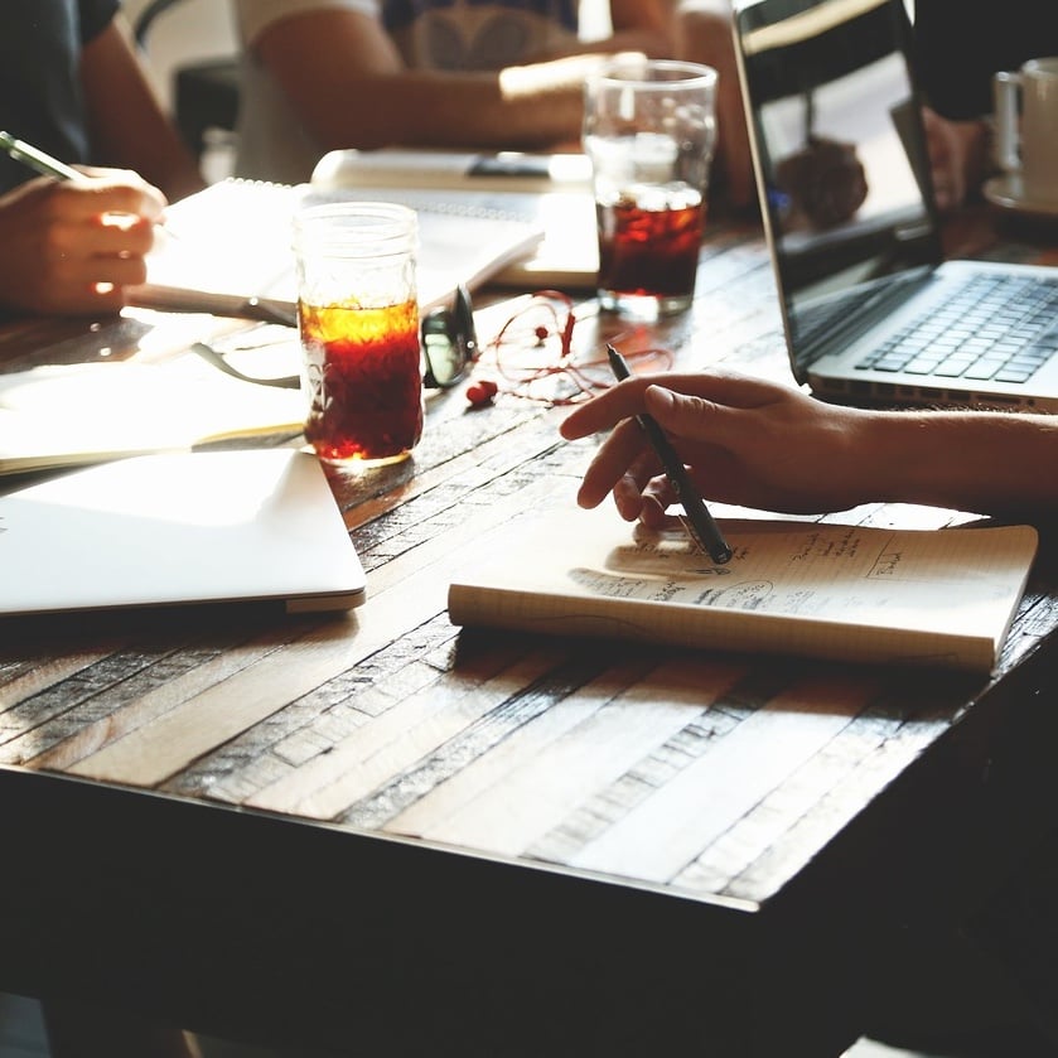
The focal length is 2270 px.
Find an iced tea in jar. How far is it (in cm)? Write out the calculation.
Location: (360, 331)
Edges: (352, 202), (367, 464)
Size in pixels = √((367 − 352)² + (464 − 202)²) = 262 px
Real size ≈ 13.5 cm
Depth = focal length × real size / size in pixels = 2270 × 13.5 / 262 = 117.0 cm
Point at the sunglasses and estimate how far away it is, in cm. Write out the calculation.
Location: (434, 337)
Edges: (194, 352), (477, 339)
Size in pixels = √((477 − 194)² + (352 − 339)²) = 283 px
Real size ≈ 16.2 cm
Depth = focal length × real size / size in pixels = 2270 × 16.2 / 283 = 129.9 cm
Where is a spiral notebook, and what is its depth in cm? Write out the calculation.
Location: (259, 250)
Edges: (149, 257), (542, 235)
Size in pixels = √((542 − 149)² + (257 − 235)²) = 394 px
Real size ≈ 25.7 cm
Depth = focal length × real size / size in pixels = 2270 × 25.7 / 394 = 148.1 cm
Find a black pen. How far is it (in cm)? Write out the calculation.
Location: (677, 477)
Edges: (607, 346), (723, 563)
Size in pixels = √((723 − 607)² + (563 − 346)²) = 246 px
Real size ≈ 11.3 cm
Depth = focal length × real size / size in pixels = 2270 × 11.3 / 246 = 104.3 cm
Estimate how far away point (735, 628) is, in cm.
97.2
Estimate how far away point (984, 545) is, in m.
1.04
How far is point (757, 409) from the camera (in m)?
1.08
